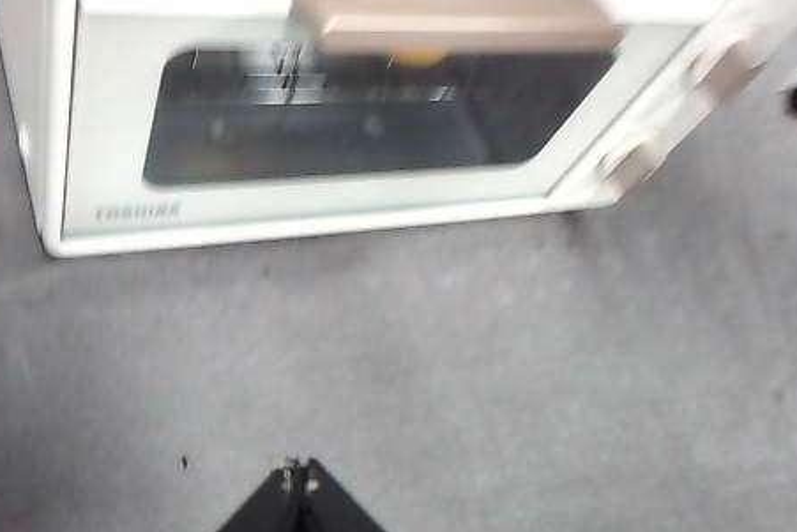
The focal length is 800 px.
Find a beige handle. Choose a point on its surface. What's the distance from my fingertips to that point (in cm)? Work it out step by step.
Where the fingertips would meet: pixel (306, 517), depth: about 12.3 cm
Beige handle: pixel (394, 22), depth: about 28.1 cm
Forward = object depth - fingertip depth = 28.1 - 12.3 = 15.8 cm
Right of the fingertips: about 3.2 cm
Down from the fingertips: about -13.5 cm
Distance = sqrt(forward^2 + right^2 + down^2) = sqrt(15.8^2 + 3.2^2 + (-13.5)^2) = 21.0 cm
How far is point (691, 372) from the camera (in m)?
0.51
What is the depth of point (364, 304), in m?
0.46
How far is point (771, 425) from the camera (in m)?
0.51
